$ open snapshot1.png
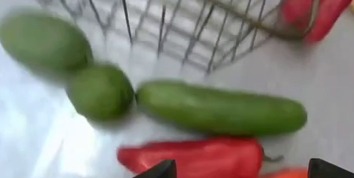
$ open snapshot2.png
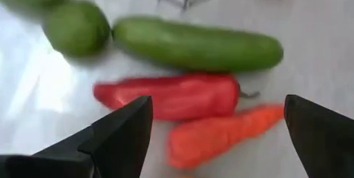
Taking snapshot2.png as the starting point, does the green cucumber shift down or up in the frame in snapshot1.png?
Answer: down
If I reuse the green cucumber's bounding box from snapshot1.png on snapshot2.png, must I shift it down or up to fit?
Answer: up
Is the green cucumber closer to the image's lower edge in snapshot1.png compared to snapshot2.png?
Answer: yes
